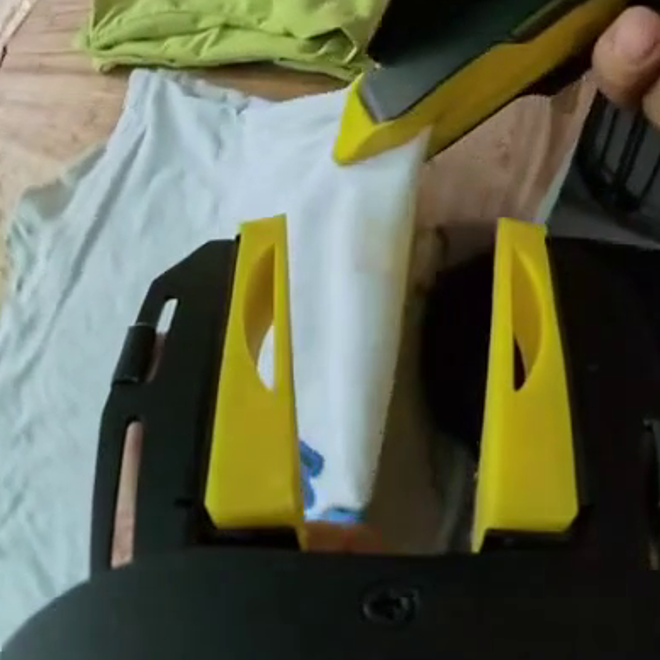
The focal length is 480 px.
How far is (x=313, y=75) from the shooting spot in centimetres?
33.3

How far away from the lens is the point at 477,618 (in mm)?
50

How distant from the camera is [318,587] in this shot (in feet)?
0.180

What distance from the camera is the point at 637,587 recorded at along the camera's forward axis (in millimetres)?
49

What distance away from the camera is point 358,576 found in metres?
0.055

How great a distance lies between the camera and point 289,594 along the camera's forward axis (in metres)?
0.055

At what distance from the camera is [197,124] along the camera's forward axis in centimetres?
33.0

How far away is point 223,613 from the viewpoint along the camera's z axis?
5.4cm
